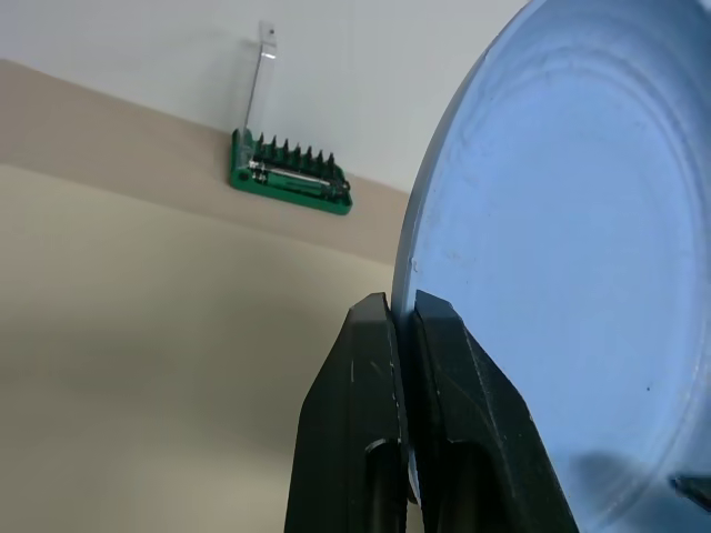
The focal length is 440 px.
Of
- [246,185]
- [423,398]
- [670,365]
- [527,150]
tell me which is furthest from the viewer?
[246,185]

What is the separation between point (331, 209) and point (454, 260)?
1.530 ft

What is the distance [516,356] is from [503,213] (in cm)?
4.3

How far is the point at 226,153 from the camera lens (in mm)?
574

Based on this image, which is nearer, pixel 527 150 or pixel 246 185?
pixel 527 150

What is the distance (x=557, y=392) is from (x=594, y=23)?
0.382 feet

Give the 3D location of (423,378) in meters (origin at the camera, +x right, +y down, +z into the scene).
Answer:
(0.011, 0.018, 0.071)

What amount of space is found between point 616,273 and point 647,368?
0.157ft

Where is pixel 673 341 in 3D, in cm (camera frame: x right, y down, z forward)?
(13.4, 3.1, 18.2)

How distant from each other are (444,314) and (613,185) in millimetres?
111

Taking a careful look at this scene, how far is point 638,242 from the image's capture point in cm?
16.3

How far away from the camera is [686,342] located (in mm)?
186

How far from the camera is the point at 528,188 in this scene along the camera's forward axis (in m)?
0.130

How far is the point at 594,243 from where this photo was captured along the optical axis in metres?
0.149

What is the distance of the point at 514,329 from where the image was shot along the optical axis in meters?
0.130

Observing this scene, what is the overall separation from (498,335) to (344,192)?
0.476 m

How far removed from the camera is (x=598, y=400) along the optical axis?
158 millimetres

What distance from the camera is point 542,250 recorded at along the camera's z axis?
0.135 meters

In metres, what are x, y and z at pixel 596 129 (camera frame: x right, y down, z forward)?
(0.080, -0.047, 0.145)

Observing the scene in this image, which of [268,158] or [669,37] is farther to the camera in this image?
[268,158]

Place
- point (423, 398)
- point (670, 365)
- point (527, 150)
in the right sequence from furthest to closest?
1. point (670, 365)
2. point (527, 150)
3. point (423, 398)

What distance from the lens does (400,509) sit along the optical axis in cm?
6.3

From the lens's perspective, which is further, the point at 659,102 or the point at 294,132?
the point at 294,132
